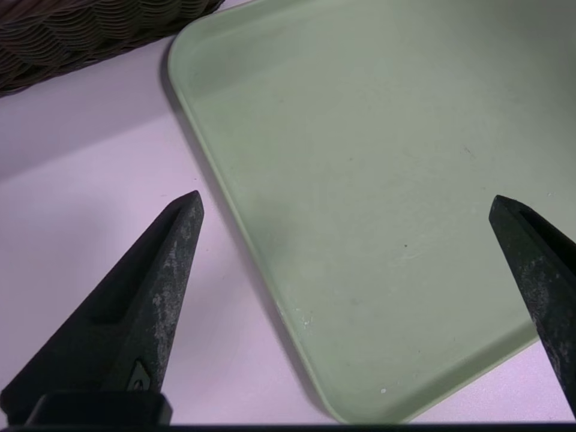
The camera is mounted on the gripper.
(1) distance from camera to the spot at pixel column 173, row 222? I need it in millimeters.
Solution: 106 mm
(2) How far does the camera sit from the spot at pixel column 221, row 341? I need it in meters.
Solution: 0.226 m
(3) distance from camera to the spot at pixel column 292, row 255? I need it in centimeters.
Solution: 23.6 cm
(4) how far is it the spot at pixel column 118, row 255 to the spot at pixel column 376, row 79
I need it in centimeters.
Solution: 19.8 cm
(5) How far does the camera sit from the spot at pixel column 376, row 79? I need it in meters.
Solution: 0.259 m
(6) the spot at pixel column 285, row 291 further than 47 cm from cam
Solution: No
